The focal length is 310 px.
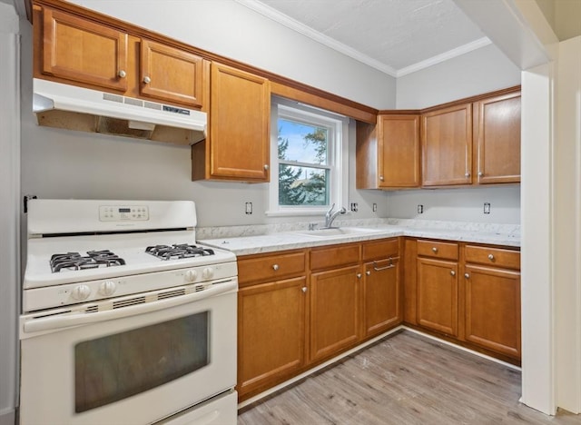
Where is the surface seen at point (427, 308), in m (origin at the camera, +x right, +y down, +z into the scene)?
(1.22, 0.85, 2.79)

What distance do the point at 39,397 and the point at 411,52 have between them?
12.4 feet

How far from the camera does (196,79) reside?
1930 mm

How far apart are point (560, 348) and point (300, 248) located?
1.67 metres

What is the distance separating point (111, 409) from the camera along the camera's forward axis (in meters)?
1.23

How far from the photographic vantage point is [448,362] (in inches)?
93.6

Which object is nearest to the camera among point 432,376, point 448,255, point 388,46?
point 432,376

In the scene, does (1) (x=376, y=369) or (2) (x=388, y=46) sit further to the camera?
(2) (x=388, y=46)

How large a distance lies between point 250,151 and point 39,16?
1246 millimetres

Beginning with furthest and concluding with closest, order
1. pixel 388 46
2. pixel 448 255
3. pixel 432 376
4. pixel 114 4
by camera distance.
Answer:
1. pixel 388 46
2. pixel 448 255
3. pixel 432 376
4. pixel 114 4

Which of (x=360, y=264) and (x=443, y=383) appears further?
(x=360, y=264)

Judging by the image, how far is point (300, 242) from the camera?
2080 millimetres

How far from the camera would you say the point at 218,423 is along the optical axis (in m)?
1.54

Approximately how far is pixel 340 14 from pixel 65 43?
2000 millimetres

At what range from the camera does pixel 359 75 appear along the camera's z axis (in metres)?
3.29

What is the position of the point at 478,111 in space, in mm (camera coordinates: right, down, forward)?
(1676, -901, 2789)

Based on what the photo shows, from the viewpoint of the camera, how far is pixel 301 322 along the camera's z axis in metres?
2.12

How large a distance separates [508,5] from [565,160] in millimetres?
1000

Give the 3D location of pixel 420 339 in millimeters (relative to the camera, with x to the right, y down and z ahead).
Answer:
(1158, 1125, 2785)

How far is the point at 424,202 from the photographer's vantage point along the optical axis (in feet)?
11.4

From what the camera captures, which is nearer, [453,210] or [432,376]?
[432,376]

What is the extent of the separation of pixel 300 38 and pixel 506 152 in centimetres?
201

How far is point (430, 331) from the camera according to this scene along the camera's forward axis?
9.20 ft
